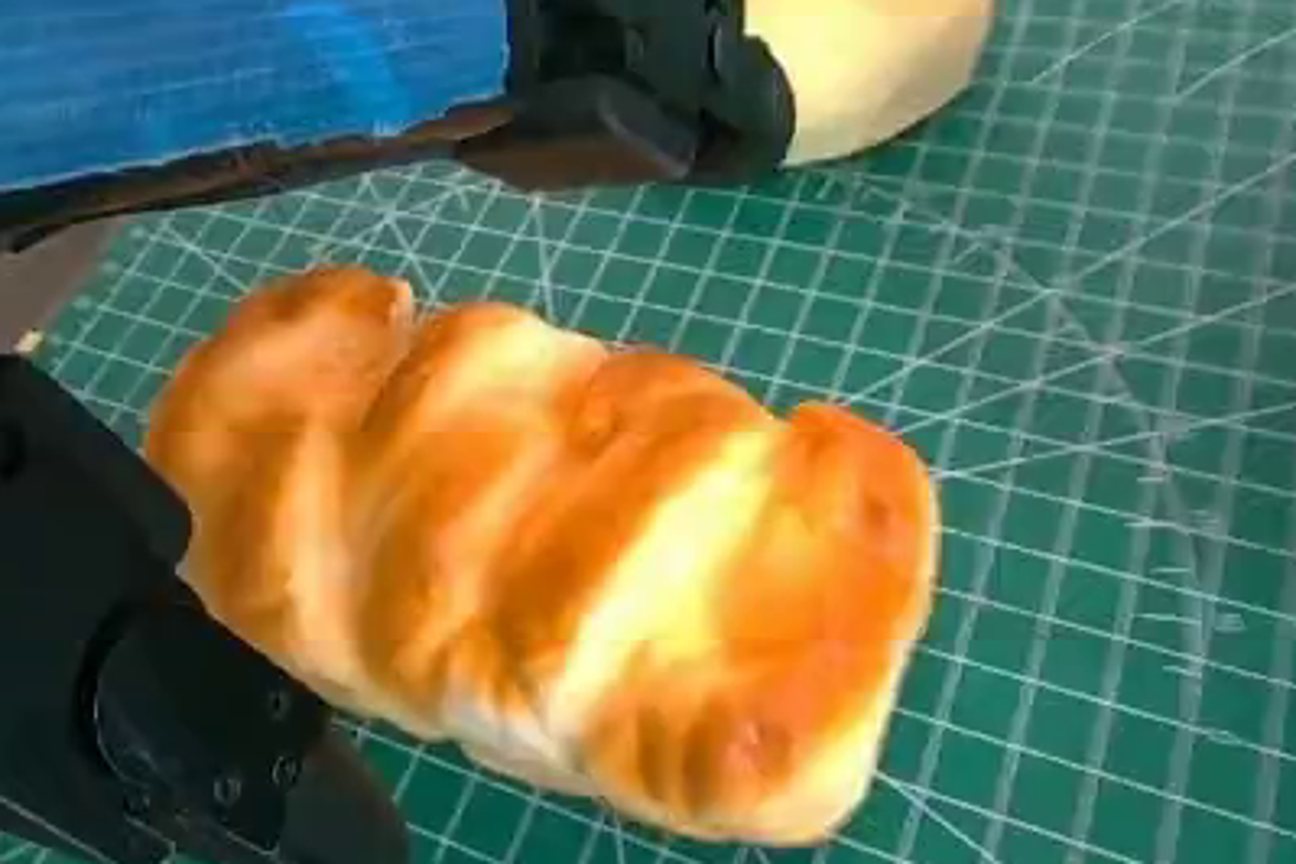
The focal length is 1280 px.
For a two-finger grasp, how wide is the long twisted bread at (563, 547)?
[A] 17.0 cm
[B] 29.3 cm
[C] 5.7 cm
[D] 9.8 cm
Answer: C
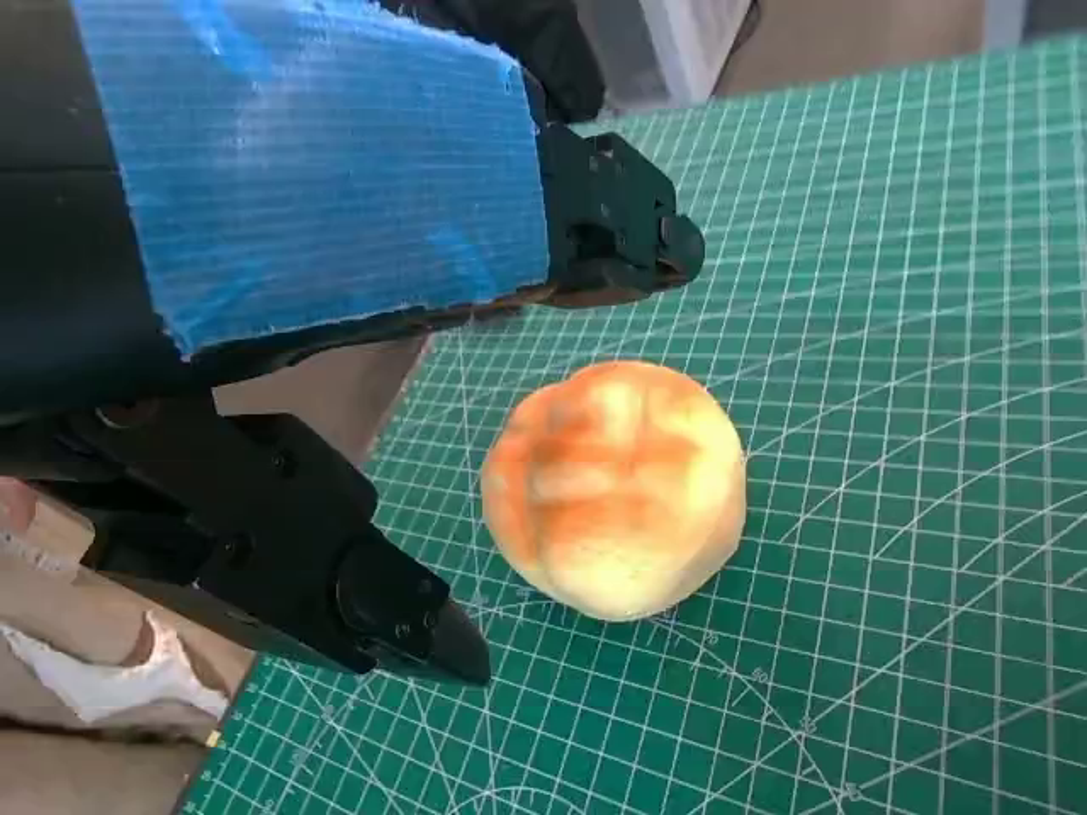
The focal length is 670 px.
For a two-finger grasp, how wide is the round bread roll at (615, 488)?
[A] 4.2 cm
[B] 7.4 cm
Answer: B
